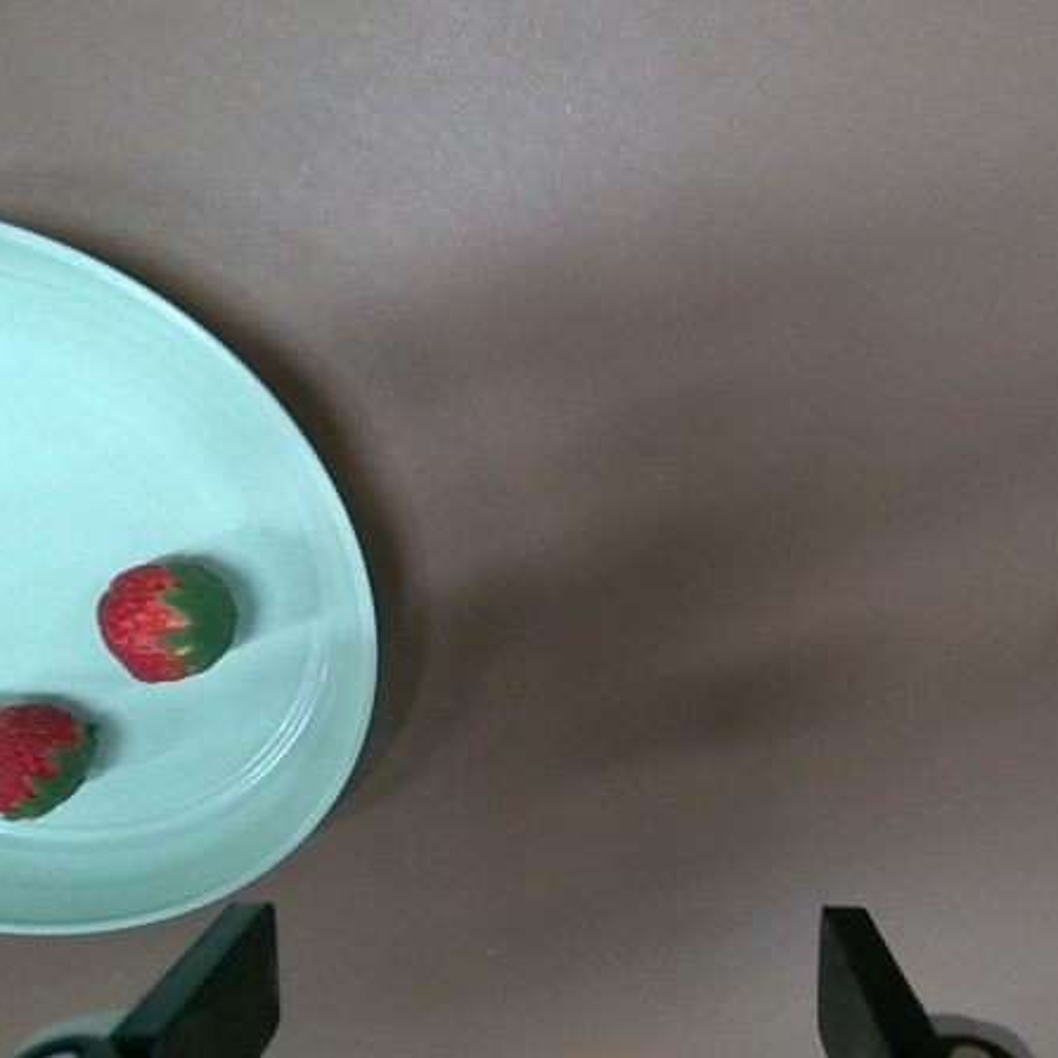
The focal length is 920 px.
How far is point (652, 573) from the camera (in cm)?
25.9
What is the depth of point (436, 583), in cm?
25.7
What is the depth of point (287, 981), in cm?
30.6
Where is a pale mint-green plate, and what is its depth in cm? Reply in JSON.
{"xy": [50, 431], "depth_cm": 23.2}
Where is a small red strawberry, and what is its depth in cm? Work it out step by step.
Location: (24, 756)
Edge pixels: (17, 706), (17, 817)
Size in pixels = 817 - 706 = 111 px
Physical size ~ 2.9 cm
Depth = focal length * physical size / size in pixels = 920 * 2.9 / 111 = 24.0 cm
